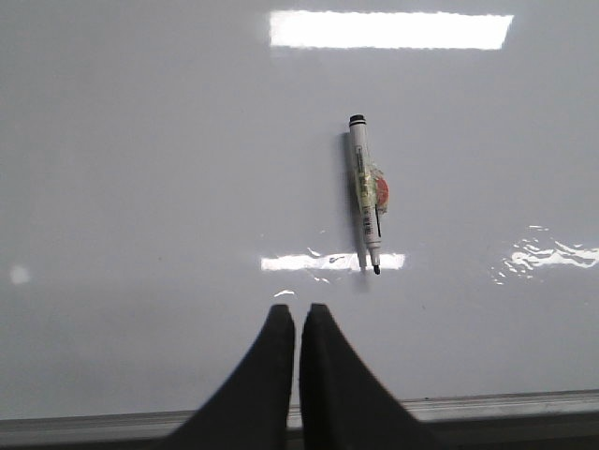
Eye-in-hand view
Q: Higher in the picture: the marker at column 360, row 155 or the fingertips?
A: In the picture, the marker at column 360, row 155 appears higher than the fingertips.
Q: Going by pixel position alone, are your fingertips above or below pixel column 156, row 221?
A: In the image, the fingertips are below pixel column 156, row 221.
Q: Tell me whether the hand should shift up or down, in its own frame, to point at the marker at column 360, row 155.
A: It's down in the gripper's frame.
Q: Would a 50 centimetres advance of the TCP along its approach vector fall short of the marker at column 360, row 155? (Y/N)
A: N
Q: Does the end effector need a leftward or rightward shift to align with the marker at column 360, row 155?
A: Right, judging by the image.
